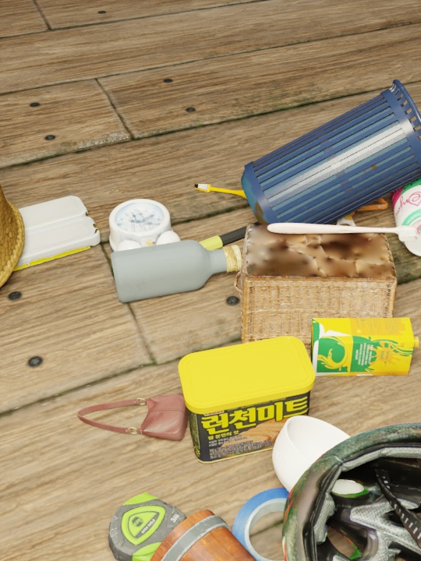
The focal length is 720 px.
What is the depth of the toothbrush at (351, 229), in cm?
85.7
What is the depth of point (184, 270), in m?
0.899
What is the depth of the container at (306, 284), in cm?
88.0
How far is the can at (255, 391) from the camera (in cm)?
74.8
